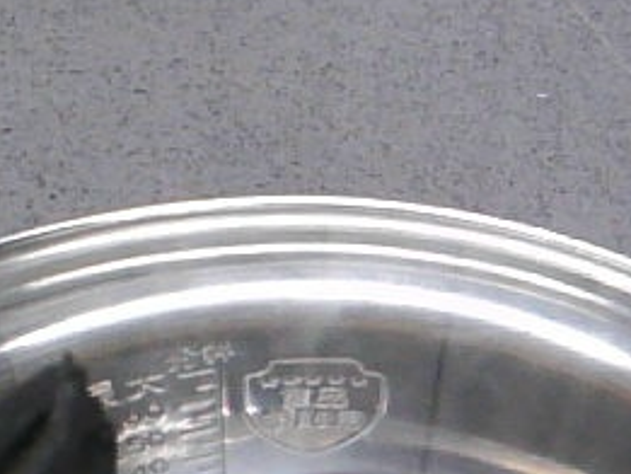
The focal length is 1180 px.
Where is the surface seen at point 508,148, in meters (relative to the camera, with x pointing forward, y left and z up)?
(0.440, -0.072, 0.033)

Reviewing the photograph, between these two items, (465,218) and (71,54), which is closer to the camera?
(465,218)

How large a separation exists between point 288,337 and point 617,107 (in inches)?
11.11

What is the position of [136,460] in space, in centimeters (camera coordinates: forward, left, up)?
(21.9, 3.2, -4.0)

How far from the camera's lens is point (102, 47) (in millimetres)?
473

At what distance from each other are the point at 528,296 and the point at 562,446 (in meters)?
0.029

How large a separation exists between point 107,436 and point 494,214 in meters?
0.316

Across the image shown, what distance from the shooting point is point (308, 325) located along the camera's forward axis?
0.216 metres

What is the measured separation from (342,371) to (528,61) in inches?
11.38

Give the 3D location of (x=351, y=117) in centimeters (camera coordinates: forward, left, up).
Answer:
(44.9, -1.4, 4.5)

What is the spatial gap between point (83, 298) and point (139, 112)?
0.246 metres

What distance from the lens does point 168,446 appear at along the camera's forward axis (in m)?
0.220

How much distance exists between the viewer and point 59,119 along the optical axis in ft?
1.445

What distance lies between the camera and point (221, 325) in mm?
213

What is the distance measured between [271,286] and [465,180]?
222 millimetres

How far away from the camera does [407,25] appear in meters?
0.494

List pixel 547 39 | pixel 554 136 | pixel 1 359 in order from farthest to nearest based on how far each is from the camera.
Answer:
pixel 547 39, pixel 554 136, pixel 1 359

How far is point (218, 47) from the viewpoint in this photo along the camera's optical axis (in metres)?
0.477

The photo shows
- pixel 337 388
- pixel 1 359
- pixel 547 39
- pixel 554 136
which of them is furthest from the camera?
pixel 547 39

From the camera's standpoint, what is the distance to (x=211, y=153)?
0.431 meters

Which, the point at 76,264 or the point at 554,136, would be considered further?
the point at 554,136

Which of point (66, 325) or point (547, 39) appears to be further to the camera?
point (547, 39)

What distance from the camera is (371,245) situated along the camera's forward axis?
0.215 meters
